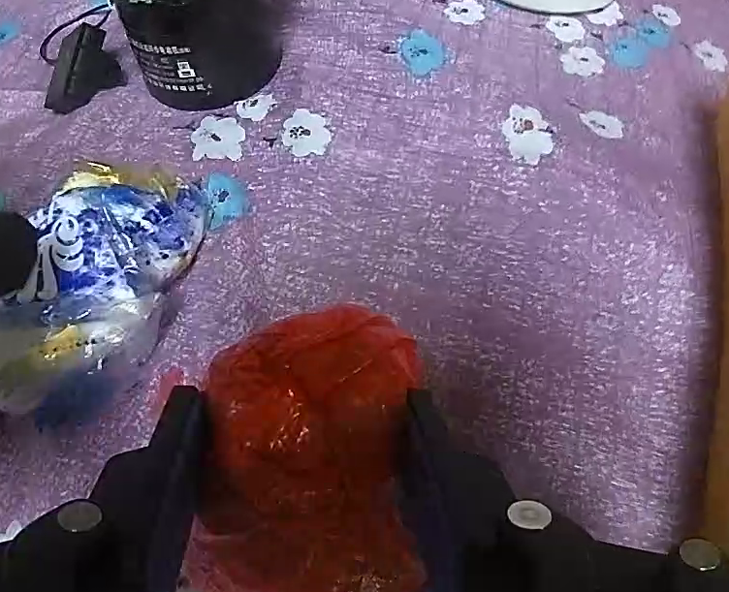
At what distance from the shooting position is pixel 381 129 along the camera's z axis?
201mm

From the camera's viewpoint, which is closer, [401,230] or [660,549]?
[660,549]

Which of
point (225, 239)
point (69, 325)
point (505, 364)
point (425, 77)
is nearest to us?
point (69, 325)

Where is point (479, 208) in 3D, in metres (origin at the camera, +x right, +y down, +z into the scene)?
(0.036, -0.027, 0.185)

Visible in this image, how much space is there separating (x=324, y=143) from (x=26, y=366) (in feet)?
0.393

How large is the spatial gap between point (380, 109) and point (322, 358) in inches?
4.50

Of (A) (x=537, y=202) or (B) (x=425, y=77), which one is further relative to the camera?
(B) (x=425, y=77)

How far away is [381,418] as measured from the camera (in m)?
0.118

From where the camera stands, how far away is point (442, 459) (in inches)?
3.78

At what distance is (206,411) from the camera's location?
116mm

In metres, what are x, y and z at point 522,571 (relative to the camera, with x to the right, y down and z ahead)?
(0.022, 0.037, 0.073)

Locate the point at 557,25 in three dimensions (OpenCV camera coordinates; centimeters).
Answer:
(9.0, -11.9, 24.0)

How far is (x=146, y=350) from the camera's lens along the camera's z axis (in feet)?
0.509

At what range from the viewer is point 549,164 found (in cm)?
19.3

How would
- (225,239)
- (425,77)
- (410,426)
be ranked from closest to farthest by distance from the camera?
(410,426) < (225,239) < (425,77)

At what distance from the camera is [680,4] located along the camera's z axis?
25.4 cm

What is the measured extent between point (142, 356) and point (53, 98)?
0.127m

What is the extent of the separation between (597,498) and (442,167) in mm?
114

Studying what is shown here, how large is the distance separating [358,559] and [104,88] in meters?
0.200

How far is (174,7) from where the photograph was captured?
175mm

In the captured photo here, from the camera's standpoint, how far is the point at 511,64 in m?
0.223

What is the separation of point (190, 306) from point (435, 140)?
3.88 inches
